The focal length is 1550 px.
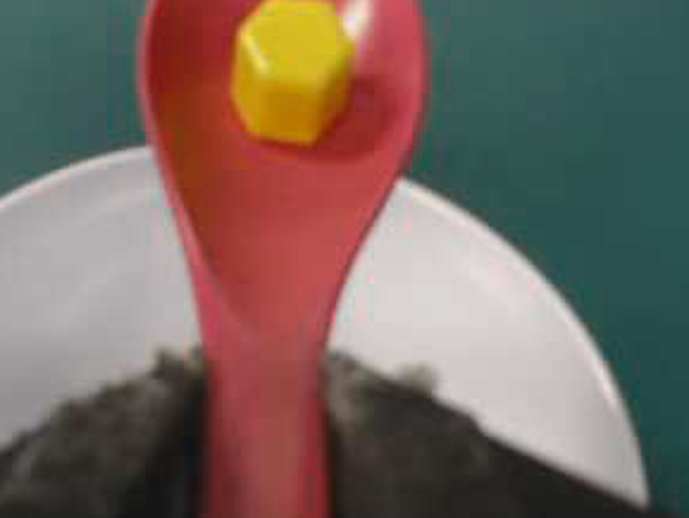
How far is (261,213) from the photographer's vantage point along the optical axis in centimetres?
15.9

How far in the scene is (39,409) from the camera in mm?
324

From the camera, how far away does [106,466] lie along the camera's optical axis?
112 mm

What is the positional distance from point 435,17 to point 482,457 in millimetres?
336

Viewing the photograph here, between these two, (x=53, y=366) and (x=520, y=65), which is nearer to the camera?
(x=53, y=366)

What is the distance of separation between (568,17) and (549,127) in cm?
4.0

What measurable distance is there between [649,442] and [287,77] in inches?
9.31

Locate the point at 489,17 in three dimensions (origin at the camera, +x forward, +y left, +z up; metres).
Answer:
(0.441, -0.041, 0.067)

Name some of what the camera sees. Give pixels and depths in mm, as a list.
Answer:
- spoon (277,158): 166 mm
- bowl (13,325): 315 mm
- block (296,65): 163 mm

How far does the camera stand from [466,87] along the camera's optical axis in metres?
0.427

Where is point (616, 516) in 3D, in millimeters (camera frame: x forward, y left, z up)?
(103, -18, -17)

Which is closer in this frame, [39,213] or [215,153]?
[215,153]

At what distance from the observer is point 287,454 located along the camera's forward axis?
13.7 cm

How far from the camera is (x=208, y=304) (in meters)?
0.150

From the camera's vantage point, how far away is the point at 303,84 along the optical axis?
6.36 inches

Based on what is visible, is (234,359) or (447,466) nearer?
(447,466)

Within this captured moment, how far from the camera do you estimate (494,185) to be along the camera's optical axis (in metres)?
0.410
